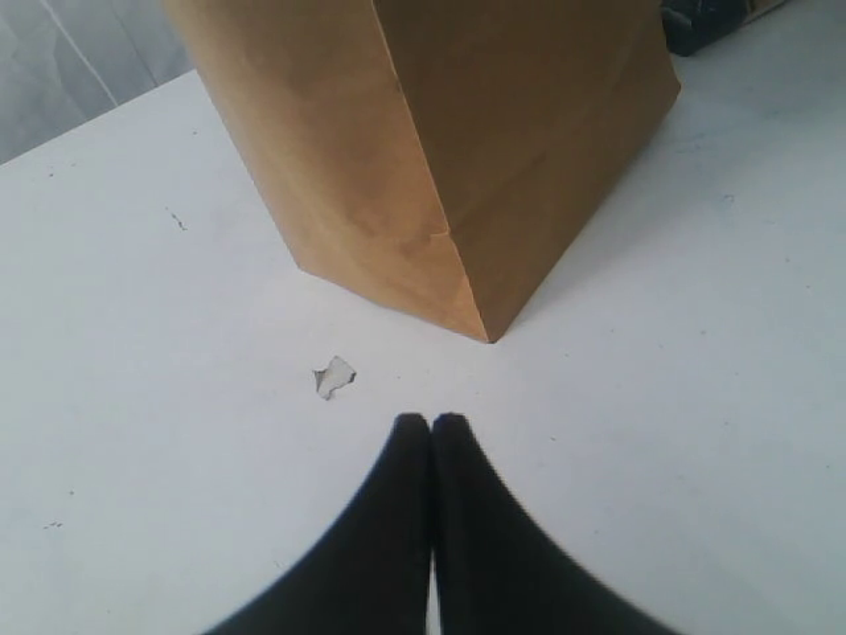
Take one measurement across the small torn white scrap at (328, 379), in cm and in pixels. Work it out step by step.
Real span ≈ 2.0 cm
Opposite edges: (316, 390), (348, 364)
Span in pixels = sqrt((348 - 316)^2 + (390 - 364)^2) = 41 px
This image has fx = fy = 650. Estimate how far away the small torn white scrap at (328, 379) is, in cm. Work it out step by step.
Distance from the camera = focal length * real span / span in pixels = 650 * 2.0 / 41 = 31.7 cm
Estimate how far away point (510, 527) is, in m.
0.080
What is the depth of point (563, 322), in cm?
31.0
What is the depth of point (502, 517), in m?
0.082
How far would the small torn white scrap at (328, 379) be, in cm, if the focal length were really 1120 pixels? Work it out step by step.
Distance from the camera = focal length * real span / span in pixels = 1120 * 2.0 / 41 = 54.6 cm
